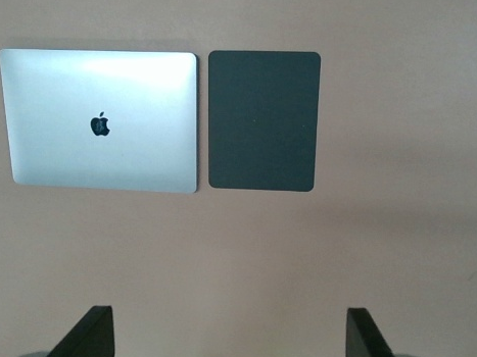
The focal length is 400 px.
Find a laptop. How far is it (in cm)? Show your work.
Position in the image: (98, 118)
Endpoints: (6, 118), (196, 122)
Size in pixels = √((196 − 6)² + (122 − 118)²) = 190 px
Actual size ≈ 30.4 cm
Distance = focal length × actual size / size in pixels = 400 × 30.4 / 190 = 64.0 cm
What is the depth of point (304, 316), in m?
0.667
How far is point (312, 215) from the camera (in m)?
0.625
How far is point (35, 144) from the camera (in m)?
0.623
